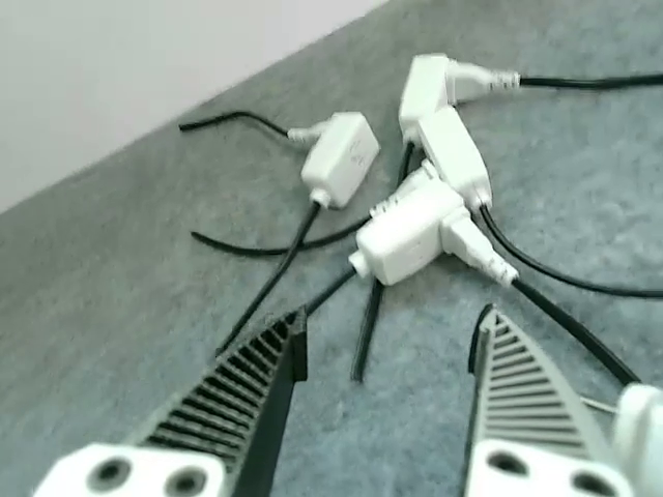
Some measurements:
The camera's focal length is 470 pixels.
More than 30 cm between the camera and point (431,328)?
no
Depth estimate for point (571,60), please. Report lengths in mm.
Close to 263 mm.
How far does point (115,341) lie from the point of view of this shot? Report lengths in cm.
Roughly 27 cm.
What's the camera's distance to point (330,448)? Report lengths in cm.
Around 19 cm.
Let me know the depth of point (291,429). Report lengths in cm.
20 cm or so.
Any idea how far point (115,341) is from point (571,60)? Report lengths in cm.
I'd say 30 cm.
